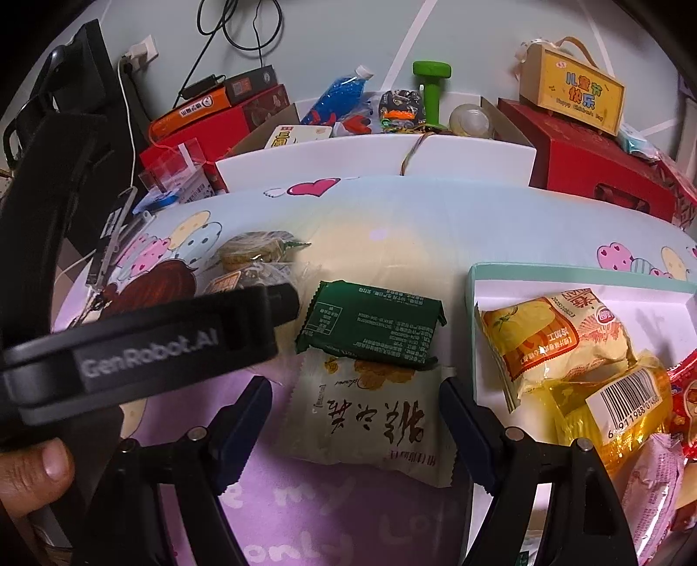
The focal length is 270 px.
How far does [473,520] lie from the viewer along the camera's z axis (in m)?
0.09

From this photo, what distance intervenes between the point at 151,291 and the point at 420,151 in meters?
0.32

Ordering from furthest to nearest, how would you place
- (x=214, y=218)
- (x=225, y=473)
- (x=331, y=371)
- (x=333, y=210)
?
(x=214, y=218) > (x=333, y=210) > (x=331, y=371) > (x=225, y=473)

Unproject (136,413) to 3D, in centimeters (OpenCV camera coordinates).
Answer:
(-16.8, 8.2, 14.5)

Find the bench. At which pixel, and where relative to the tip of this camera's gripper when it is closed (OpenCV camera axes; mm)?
(392,235), offset (30, -94, 77)

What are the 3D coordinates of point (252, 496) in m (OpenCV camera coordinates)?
(-0.055, 0.105, 0.114)

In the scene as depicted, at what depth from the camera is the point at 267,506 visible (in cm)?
11.0

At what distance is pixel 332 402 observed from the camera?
0.13 meters

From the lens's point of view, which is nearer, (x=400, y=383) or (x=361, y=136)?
(x=400, y=383)

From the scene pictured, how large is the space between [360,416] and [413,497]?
52 millimetres

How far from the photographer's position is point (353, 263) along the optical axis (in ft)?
0.64

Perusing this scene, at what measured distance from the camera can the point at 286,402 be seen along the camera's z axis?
144 mm

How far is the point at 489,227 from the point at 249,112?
426 mm

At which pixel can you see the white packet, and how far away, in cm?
[370, 413], 11.9 cm

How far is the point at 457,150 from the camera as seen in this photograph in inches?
9.36

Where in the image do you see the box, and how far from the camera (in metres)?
(579, 274), 0.131 metres

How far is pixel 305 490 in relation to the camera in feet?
0.38

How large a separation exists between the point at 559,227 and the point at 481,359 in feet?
0.56

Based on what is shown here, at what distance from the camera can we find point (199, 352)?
0.206 ft
